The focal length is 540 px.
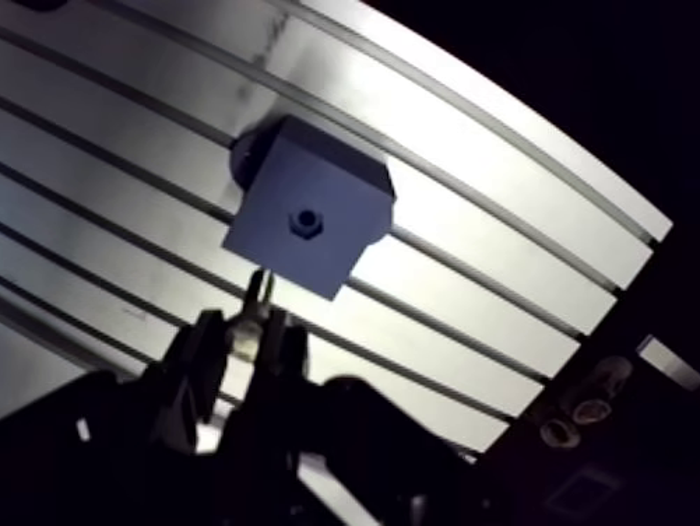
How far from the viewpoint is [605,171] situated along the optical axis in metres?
0.357

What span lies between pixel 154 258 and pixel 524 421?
1605 millimetres

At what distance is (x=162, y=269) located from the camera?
389 mm

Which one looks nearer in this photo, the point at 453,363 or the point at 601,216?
the point at 601,216

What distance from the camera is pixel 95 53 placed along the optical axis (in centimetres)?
31.8

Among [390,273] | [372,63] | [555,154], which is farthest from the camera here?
[390,273]

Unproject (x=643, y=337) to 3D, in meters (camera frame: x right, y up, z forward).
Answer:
(0.961, -0.239, 1.552)

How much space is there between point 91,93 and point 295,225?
0.592 ft

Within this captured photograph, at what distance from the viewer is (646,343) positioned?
5.130ft

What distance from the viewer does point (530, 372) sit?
1.446 feet

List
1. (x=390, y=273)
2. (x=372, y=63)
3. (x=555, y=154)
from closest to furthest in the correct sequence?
1. (x=372, y=63)
2. (x=555, y=154)
3. (x=390, y=273)

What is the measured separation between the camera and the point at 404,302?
41.0 centimetres

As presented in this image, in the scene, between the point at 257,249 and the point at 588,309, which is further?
the point at 588,309

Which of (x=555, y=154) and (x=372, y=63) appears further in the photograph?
(x=555, y=154)

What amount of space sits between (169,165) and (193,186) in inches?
0.90

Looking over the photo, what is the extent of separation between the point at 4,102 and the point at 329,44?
0.249m

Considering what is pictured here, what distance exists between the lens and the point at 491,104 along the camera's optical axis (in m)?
0.338

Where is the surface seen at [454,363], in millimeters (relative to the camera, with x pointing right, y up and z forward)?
(86, -81, 427)

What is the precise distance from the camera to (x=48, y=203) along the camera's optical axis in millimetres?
364

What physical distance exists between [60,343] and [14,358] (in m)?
0.053

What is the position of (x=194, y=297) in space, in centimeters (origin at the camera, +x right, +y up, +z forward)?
(-11.9, -2.6, 39.9)

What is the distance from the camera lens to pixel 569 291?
39.9 centimetres

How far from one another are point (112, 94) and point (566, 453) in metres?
1.934
